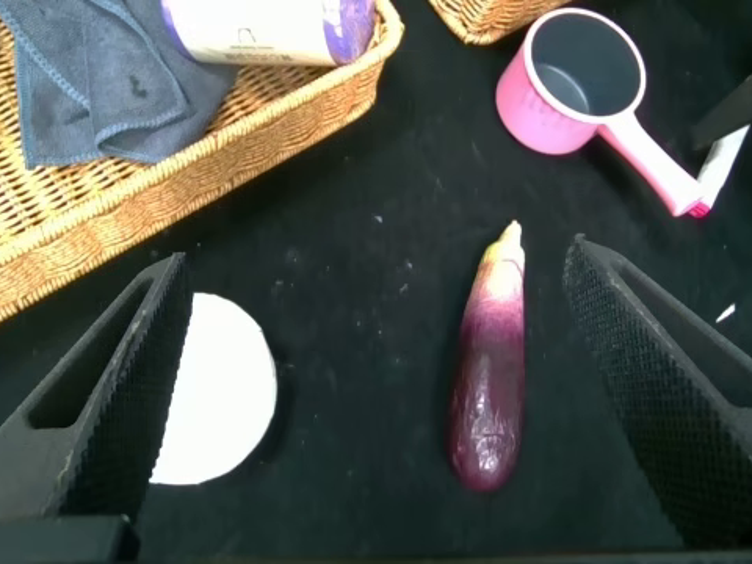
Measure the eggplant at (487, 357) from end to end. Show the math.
Actual span ≈ 14.4 cm
Edges: (487, 249), (487, 491)
Span in the image = 491 − 249 = 242 px
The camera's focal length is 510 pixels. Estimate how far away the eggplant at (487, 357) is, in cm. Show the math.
Depth = focal length × actual span / span in the image = 510 × 14.4 / 242 = 30.3 cm
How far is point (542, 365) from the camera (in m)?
0.326
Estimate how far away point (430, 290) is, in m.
0.329
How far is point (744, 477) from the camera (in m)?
0.069
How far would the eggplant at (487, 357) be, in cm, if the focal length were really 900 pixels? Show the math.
Depth = focal length × actual span / span in the image = 900 × 14.4 / 242 = 53.6 cm
